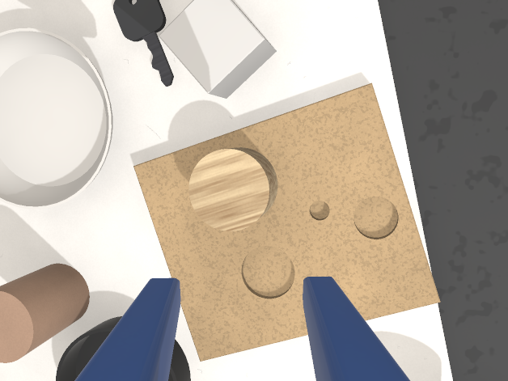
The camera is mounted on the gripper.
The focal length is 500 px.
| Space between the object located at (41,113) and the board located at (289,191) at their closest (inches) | 0.5 inches |
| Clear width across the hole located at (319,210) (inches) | 0.3 inches |
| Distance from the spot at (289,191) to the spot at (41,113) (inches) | 5.0 inches |
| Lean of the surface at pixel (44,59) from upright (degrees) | 90 degrees |
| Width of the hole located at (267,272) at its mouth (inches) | 1.0 inches |
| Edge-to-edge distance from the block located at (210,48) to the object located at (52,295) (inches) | 4.5 inches |
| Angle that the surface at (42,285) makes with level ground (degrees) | 90 degrees |
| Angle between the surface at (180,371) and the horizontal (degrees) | 87 degrees |
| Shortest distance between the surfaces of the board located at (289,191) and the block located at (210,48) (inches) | 0.6 inches |
